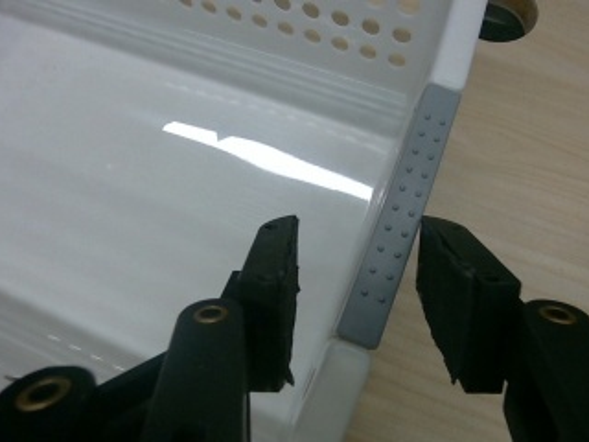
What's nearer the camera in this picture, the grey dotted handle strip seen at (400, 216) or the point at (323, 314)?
grey dotted handle strip seen at (400, 216)
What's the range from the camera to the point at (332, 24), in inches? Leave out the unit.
7.5
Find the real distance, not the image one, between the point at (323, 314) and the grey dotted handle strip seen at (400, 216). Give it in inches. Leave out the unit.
3.5
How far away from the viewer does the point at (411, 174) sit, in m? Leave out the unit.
0.110
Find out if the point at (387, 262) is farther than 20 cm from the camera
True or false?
False.
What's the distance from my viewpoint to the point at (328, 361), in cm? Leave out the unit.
9.9
